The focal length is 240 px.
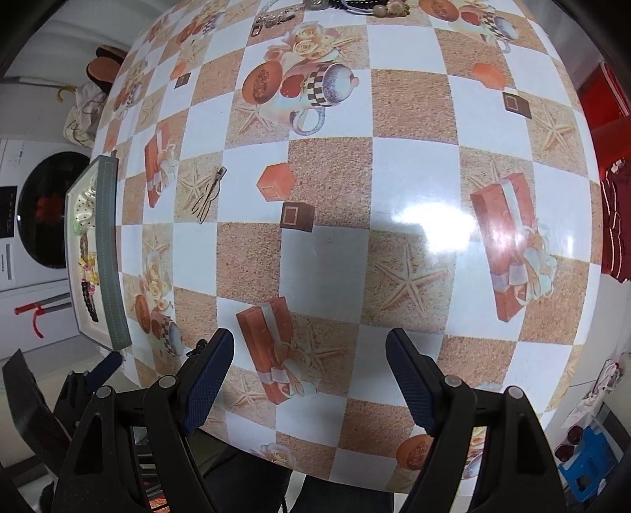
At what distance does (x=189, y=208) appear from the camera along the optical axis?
0.212 metres

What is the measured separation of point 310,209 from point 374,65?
0.136 metres

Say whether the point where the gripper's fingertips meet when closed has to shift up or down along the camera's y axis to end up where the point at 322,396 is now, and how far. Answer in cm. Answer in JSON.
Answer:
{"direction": "down", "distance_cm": 7.2}

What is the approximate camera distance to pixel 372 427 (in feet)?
0.571

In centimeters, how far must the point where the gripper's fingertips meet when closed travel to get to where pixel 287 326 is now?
6.4

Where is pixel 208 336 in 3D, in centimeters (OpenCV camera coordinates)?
(-10.0, 6.7, 22.1)

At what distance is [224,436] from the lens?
0.239 m

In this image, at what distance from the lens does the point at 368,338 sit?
0.168 metres

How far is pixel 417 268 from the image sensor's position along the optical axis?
0.152m

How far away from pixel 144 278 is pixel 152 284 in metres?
0.019

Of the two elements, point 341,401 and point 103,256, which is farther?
point 103,256

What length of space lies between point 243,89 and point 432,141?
0.575ft

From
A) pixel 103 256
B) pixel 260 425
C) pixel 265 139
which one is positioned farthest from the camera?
pixel 103 256

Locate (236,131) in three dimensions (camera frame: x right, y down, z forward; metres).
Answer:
(-0.065, -0.124, 0.186)

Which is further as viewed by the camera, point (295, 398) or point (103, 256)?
point (103, 256)

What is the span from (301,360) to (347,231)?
0.108 metres

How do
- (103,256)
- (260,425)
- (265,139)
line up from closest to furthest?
(265,139), (260,425), (103,256)

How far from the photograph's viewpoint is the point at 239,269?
0.198 meters

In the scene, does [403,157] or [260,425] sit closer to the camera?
[403,157]

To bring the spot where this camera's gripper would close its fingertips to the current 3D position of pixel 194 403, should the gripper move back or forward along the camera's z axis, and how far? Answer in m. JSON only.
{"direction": "back", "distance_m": 0.063}

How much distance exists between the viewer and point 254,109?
0.177 m

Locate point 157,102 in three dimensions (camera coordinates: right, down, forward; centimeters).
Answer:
(-20.8, -22.7, 22.3)

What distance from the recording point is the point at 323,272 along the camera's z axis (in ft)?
0.572

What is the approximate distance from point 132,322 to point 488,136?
1.485 ft

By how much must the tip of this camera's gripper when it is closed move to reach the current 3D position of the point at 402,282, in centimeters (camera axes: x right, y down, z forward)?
(6.2, -2.7, 2.7)

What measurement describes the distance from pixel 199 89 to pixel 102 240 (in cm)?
24.0

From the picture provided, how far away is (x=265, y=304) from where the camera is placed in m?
0.194
